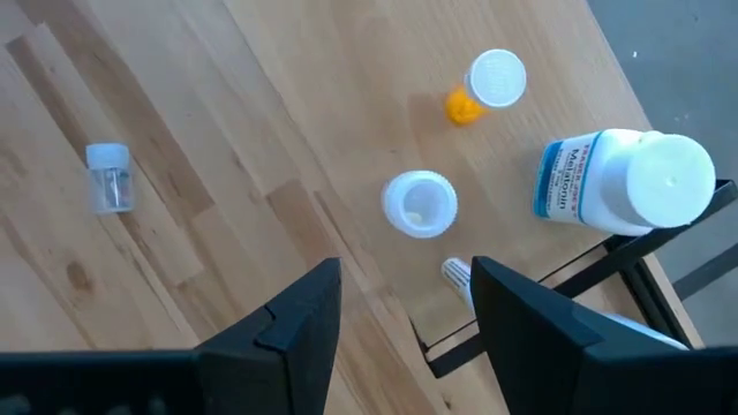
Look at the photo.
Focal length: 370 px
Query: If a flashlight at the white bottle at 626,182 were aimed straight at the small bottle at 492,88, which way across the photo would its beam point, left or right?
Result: Left.
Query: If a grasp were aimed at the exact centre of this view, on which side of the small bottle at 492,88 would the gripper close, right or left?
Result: Left.
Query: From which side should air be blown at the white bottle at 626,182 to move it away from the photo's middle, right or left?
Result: Left.
